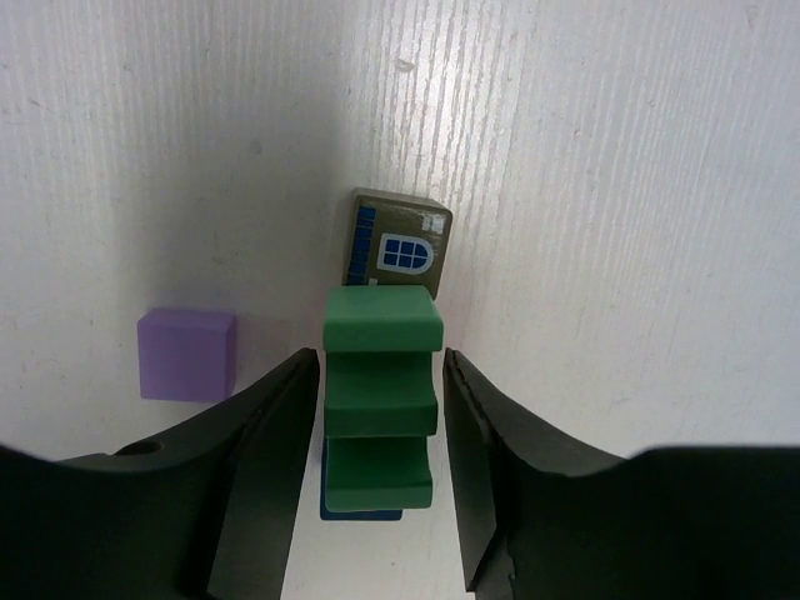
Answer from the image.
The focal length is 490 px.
A vertical line starts at the photo's centre and slides sideways. To reach a side edge without ever crossing the purple block at column 188, row 346, which way should it slide, left or right?
(a) right (b) left
=> a
If the purple block at column 188, row 346 is tapped gently on its left side as the camera sees it, so it shifts a bit, are the green block at column 368, row 318 and the purple block at column 188, row 346 further apart or closer together afterwards?
(a) further apart (b) closer together
=> b
